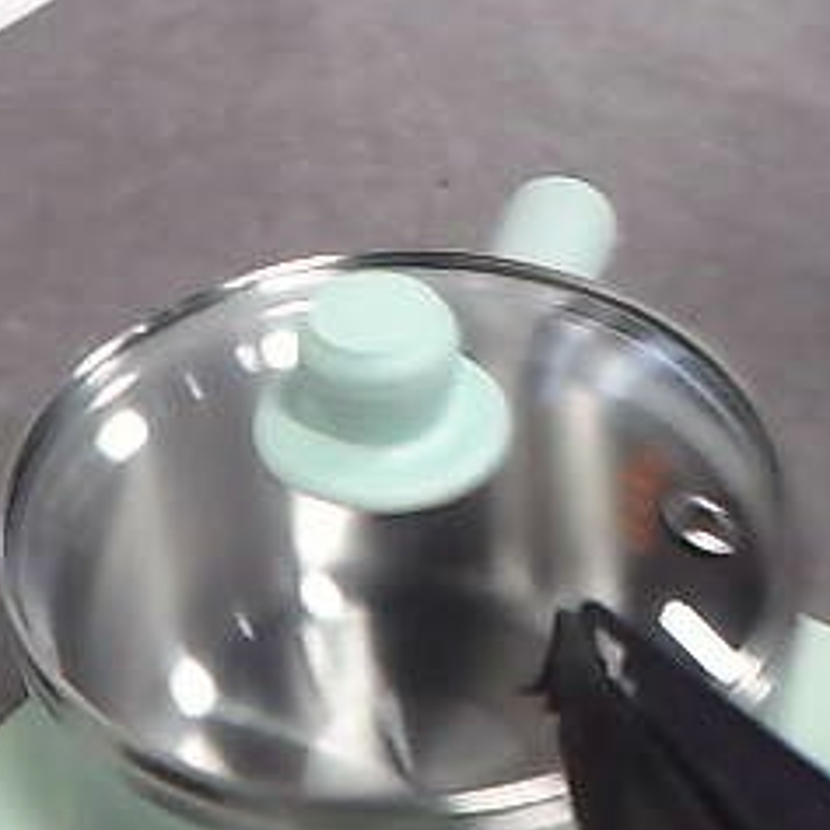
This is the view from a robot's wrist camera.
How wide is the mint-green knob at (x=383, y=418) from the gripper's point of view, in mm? 43 mm
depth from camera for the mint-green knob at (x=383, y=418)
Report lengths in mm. Approximately 298 mm.
